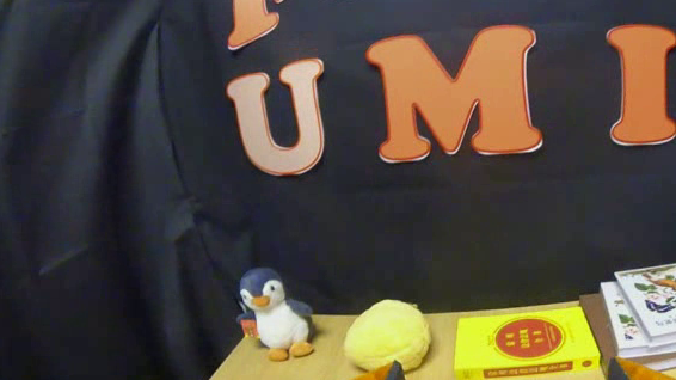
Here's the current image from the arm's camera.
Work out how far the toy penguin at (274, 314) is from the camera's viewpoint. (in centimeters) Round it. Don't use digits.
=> eighty-one centimetres
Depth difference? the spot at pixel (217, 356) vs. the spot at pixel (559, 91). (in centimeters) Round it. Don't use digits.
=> forty-five centimetres
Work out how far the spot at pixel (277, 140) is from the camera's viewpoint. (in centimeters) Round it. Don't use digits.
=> one hundred six centimetres
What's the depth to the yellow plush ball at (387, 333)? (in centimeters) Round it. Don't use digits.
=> sixty-six centimetres
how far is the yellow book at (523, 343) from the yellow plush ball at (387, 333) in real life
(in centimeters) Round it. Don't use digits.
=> twenty-five centimetres
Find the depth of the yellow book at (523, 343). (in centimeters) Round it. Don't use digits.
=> sixty centimetres
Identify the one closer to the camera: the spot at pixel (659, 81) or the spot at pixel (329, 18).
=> the spot at pixel (659, 81)
